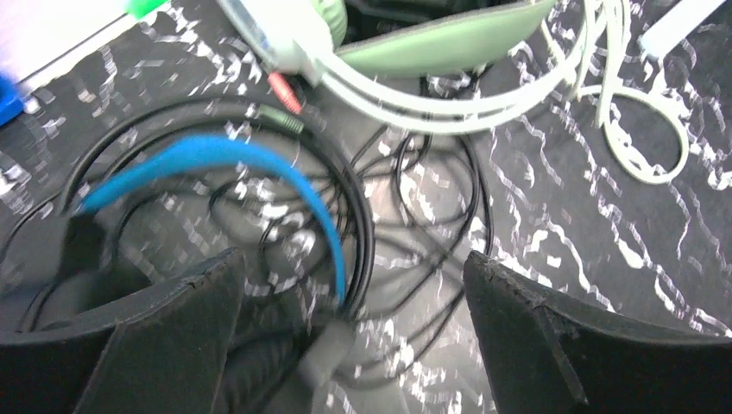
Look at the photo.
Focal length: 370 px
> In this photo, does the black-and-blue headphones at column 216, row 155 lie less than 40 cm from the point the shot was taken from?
Yes
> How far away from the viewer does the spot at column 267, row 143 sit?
Approximately 26.3 cm
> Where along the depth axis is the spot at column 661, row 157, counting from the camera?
Approximately 29.6 cm
